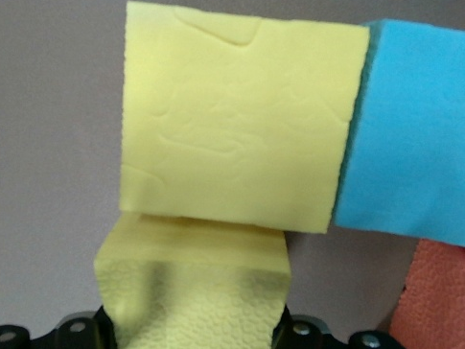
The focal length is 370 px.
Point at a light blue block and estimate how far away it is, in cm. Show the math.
Position in the image: (435, 164)
Edges: (429, 238), (461, 31)
Size in the image = sqrt((461 - 429)^2 + (238 - 31)^2) = 209 px
True size ≈ 5.9 cm
Depth = focal length * true size / size in the image = 370 * 5.9 / 209 = 10.4 cm
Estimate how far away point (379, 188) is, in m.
0.11
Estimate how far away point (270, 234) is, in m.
0.13
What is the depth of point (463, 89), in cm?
9.9
